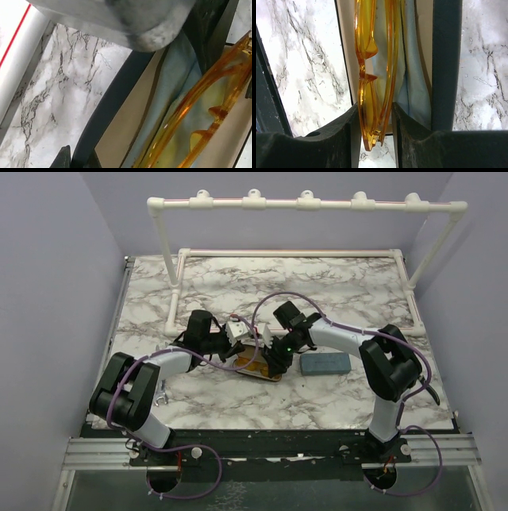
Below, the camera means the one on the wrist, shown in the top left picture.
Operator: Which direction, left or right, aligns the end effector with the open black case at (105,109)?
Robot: right
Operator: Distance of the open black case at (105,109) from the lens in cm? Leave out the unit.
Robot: 12
